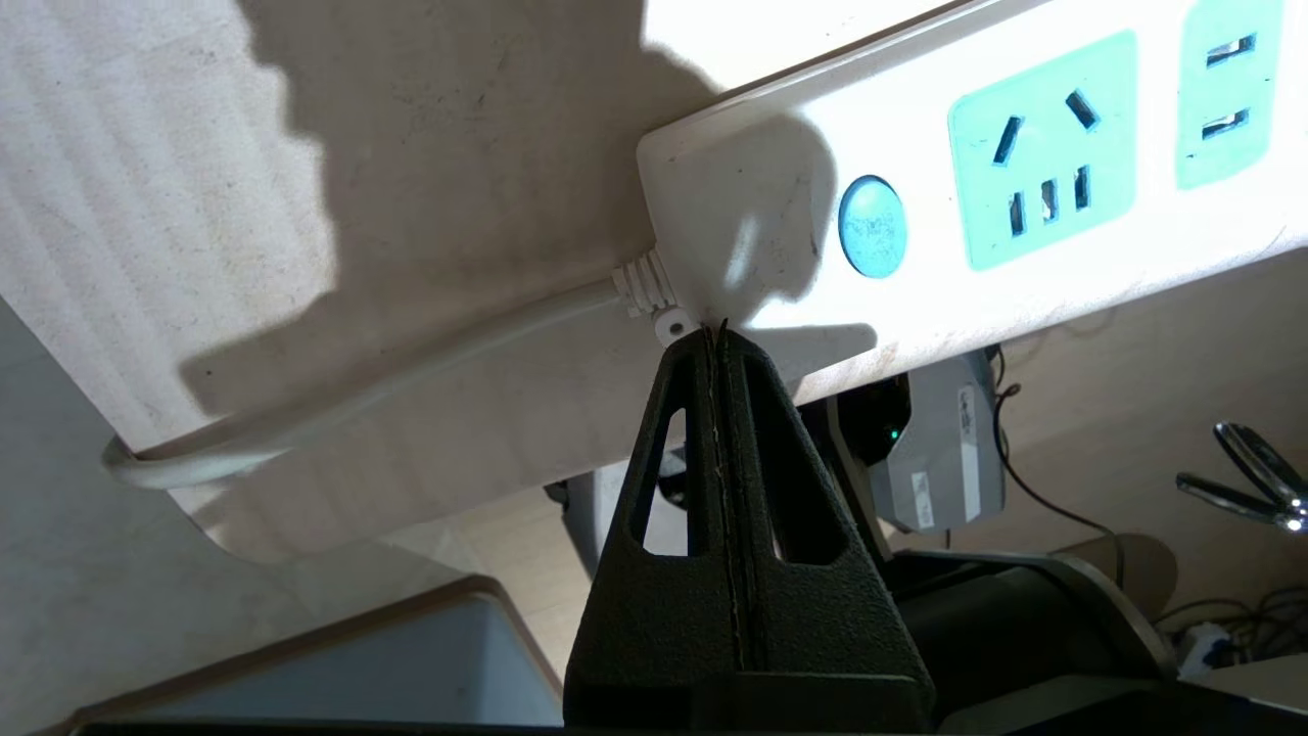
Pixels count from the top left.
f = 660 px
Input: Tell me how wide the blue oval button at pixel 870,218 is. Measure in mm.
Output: 13mm
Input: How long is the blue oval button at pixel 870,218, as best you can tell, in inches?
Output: 0.8in
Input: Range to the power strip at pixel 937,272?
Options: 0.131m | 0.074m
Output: 0.131m
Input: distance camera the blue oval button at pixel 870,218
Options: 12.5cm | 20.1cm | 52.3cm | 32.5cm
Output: 12.5cm
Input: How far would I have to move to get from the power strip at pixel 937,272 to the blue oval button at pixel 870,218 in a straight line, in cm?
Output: 1.9cm
